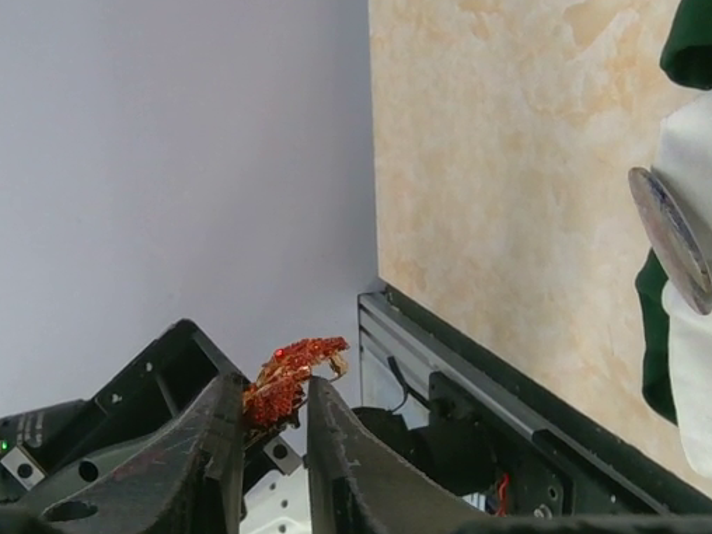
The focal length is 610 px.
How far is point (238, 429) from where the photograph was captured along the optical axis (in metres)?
0.105

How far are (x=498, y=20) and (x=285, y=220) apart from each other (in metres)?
0.361

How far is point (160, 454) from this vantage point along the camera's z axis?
0.087 metres

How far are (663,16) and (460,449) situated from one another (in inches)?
12.89

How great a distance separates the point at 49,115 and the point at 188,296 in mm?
249

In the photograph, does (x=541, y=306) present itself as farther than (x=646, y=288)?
Yes

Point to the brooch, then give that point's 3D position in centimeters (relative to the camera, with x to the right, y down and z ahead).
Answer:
(292,374), at (-1.6, 2.6, 14.4)

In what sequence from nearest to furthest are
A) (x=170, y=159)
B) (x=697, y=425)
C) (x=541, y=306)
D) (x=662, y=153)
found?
(x=662, y=153) < (x=697, y=425) < (x=541, y=306) < (x=170, y=159)

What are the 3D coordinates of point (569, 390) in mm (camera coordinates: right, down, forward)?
(144, 84, 425)

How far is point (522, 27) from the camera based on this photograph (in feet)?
1.381

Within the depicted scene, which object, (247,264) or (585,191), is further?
(247,264)

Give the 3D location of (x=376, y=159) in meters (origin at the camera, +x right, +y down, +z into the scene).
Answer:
(0.020, -0.118, 0.682)

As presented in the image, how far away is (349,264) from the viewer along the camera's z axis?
77.6 centimetres

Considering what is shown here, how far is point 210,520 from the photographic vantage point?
0.073m

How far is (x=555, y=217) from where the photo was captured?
416mm

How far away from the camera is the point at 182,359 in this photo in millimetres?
233

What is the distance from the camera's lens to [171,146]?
661 mm

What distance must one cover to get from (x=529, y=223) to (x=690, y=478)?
0.187m
